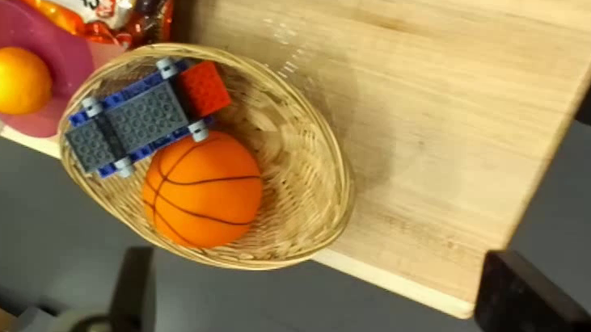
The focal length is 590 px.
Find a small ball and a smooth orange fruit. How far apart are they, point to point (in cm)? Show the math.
Small ball: at (204, 188), depth ≈ 39.5 cm
Smooth orange fruit: at (14, 80), depth ≈ 47.6 cm
Gap across the image ≈ 17.7 cm
Depth gap = 47.6 - 39.5 = 8.1 cm
Distance = √(gap across the image² + depth gap²) = √(17.7² + 8.1²) = 19.5 cm
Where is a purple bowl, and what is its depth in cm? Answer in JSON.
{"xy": [66, 56], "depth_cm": 46.9}
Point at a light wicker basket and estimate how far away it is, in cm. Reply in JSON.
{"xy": [297, 179], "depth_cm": 43.3}
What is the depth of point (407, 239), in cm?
43.4
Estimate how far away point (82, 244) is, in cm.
223.0
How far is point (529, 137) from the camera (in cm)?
35.4
